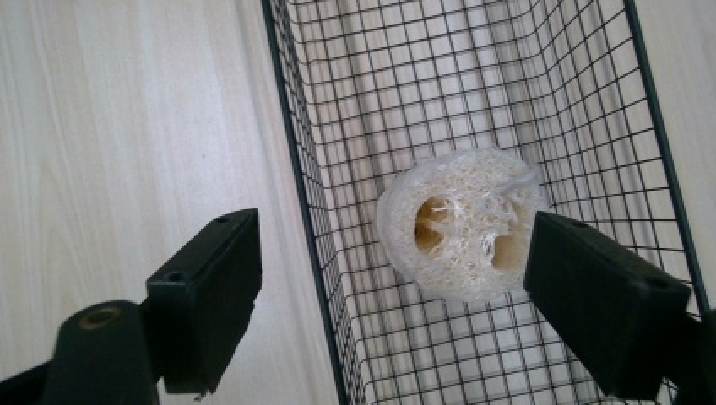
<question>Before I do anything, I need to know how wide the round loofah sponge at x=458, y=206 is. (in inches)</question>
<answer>Just about 2.5 inches.</answer>
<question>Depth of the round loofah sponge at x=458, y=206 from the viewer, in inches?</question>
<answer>The camera is 5.6 inches from the round loofah sponge at x=458, y=206.</answer>
